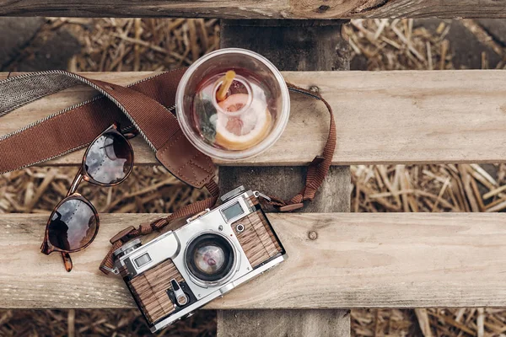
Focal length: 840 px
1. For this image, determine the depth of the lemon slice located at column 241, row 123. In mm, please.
About 730mm from the camera.
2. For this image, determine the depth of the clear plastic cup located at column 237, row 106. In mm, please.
About 734mm from the camera.
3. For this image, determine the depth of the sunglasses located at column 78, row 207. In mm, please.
About 794mm from the camera.
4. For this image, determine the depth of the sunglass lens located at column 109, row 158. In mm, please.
About 791mm from the camera.
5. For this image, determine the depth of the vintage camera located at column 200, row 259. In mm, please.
About 756mm from the camera.
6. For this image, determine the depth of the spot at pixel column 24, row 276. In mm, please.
About 766mm from the camera.
